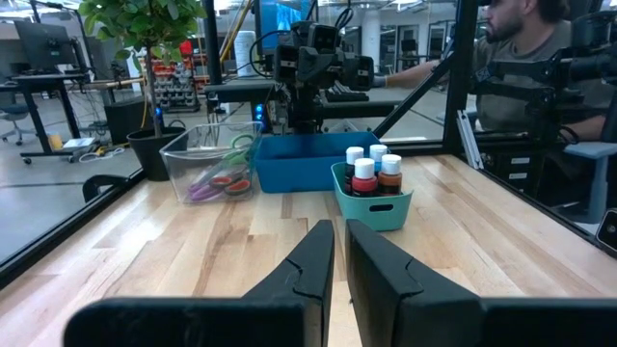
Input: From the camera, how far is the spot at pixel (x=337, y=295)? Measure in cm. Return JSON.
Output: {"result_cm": 33.2}
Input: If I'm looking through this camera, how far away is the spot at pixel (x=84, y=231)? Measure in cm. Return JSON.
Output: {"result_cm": 47.8}
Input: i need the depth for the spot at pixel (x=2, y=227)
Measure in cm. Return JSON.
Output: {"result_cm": 229.8}
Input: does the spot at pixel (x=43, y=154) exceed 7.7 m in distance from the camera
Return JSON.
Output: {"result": false}
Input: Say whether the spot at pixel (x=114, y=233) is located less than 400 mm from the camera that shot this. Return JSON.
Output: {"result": false}
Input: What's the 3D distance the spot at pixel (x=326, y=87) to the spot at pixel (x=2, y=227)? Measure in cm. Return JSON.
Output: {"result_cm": 293.8}
